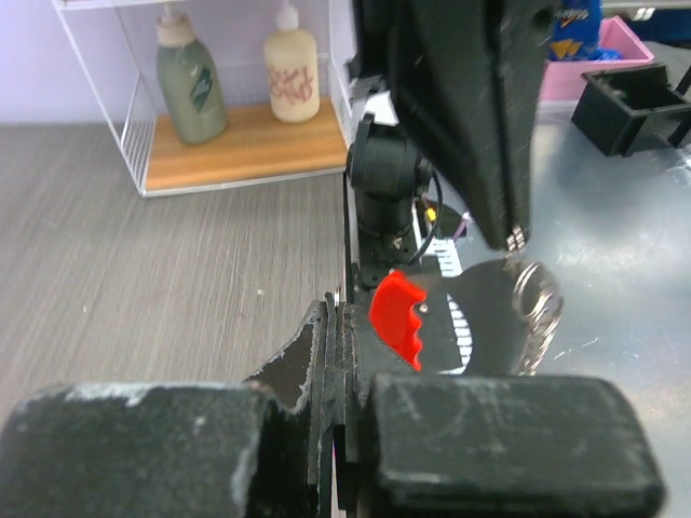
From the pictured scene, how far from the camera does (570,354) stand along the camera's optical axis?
1.396 feet

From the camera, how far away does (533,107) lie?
143mm

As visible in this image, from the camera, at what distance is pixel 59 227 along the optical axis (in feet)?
1.795

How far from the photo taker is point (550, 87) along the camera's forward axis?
0.708 metres

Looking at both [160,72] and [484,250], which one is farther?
[160,72]

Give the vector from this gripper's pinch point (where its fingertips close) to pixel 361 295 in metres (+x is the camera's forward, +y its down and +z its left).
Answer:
(0.325, 0.019, -0.020)

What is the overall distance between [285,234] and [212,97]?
239 millimetres

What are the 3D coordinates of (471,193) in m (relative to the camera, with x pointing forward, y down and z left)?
(0.165, -0.026, -0.049)

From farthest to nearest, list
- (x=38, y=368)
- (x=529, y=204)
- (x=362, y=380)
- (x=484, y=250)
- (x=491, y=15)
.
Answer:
1. (x=484, y=250)
2. (x=38, y=368)
3. (x=529, y=204)
4. (x=491, y=15)
5. (x=362, y=380)

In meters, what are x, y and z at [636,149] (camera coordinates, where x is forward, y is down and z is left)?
(0.622, -0.166, -0.430)

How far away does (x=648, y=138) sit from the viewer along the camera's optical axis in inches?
24.01

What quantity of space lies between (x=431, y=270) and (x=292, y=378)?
429 mm

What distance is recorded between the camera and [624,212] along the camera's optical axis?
0.556 m

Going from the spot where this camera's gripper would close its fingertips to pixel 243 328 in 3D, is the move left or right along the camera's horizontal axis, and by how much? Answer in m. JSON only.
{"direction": "left", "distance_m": 0.106}

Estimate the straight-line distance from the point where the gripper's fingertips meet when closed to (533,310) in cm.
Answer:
8.0

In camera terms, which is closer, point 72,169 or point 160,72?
point 160,72

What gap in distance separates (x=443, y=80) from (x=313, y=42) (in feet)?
1.775

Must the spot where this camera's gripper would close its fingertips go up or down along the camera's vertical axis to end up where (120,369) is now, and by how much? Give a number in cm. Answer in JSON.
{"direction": "down", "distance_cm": 9.0}

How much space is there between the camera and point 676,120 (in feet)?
1.956

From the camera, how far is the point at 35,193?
589mm

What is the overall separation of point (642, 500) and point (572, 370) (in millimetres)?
445

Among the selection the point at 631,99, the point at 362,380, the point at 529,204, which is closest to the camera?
the point at 362,380

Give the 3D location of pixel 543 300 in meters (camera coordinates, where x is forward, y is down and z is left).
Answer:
(0.169, 0.016, -0.079)

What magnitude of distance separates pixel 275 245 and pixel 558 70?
21.45 inches

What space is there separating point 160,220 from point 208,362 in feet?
0.745

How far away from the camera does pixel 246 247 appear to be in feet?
1.712
